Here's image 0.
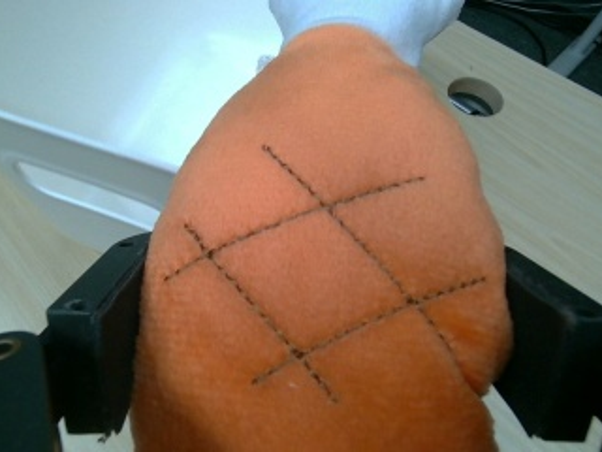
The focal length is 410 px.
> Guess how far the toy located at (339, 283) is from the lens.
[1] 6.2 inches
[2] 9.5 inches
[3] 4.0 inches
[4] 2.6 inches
4
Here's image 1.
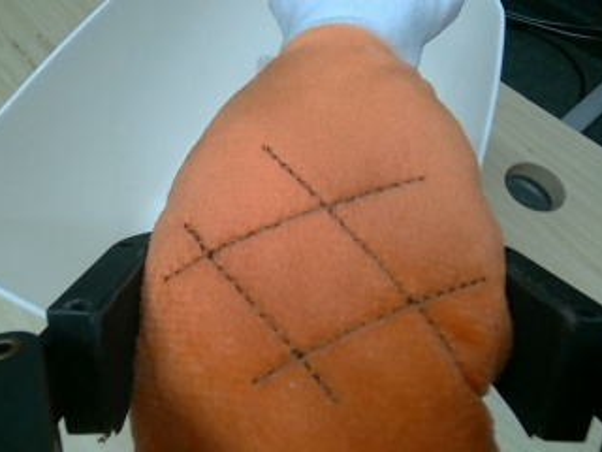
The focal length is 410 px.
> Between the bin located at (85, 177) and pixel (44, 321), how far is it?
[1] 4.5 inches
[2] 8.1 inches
1
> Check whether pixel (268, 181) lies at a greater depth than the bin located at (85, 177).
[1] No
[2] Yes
1
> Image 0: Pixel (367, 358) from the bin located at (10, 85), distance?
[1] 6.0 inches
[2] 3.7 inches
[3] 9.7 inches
3
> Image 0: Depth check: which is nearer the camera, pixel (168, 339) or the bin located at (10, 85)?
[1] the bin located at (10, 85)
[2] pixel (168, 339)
2
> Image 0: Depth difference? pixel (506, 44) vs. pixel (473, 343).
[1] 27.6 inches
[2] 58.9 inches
2
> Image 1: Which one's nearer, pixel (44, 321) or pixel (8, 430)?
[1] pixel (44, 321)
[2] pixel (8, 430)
2
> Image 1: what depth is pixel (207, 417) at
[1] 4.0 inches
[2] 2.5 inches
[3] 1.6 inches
2
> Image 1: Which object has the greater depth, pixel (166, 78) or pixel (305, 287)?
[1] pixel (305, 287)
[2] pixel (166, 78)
2
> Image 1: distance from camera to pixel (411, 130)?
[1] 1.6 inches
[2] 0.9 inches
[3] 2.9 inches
3
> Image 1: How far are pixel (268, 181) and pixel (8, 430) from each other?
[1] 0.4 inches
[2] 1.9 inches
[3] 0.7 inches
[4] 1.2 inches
2
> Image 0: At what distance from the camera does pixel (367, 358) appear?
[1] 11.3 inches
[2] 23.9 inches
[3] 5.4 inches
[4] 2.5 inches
4
